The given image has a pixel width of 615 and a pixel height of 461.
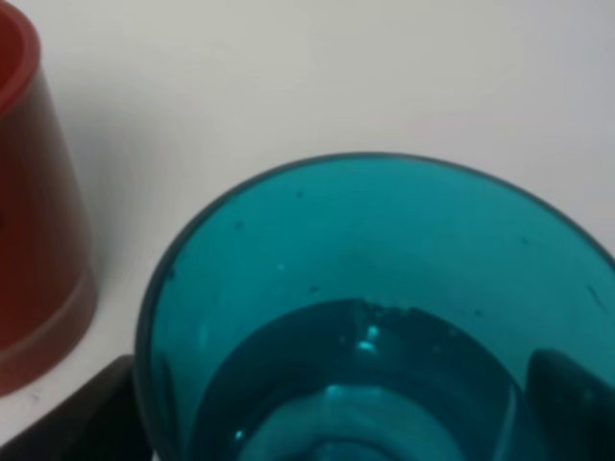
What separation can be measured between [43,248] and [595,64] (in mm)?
304

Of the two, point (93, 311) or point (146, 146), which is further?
point (146, 146)

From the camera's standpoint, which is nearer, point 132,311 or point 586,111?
point 132,311

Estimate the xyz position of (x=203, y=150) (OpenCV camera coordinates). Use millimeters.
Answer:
(-44, -33, 249)

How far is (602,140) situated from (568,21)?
127 millimetres

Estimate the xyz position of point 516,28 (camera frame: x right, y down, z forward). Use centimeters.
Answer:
(12.6, -11.9, 35.3)

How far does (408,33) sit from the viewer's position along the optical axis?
338 mm

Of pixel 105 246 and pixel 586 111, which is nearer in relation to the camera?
pixel 105 246

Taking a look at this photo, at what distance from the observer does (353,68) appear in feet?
1.003

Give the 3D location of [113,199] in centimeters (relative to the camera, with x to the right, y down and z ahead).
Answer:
(-7.3, -1.1, 22.4)

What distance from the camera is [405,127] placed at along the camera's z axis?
0.272 metres

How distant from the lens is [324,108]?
0.278 metres

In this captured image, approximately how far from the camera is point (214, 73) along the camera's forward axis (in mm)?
291

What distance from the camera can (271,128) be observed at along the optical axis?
0.264 metres

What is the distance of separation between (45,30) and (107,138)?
0.329 feet

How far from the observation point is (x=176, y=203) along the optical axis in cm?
22.5

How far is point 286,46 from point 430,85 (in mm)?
80

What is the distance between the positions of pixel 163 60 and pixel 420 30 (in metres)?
0.148

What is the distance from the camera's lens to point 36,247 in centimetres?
15.0

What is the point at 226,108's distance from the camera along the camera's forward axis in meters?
0.272

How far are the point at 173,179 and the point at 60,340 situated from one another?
3.31 inches
